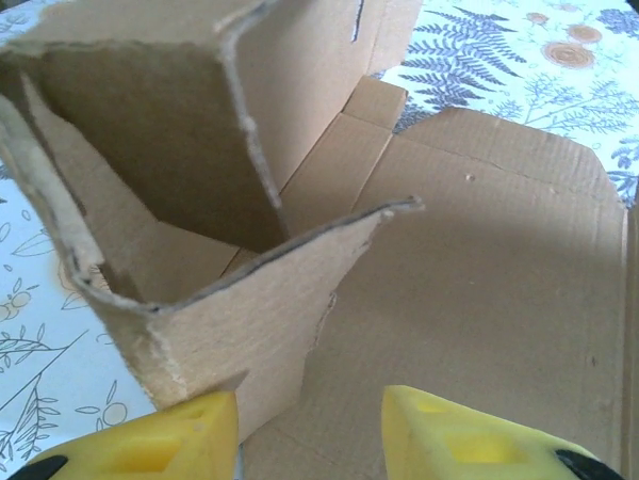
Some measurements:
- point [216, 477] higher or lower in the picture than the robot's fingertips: lower
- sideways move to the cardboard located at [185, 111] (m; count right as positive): -0.015
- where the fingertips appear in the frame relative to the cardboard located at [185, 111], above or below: below
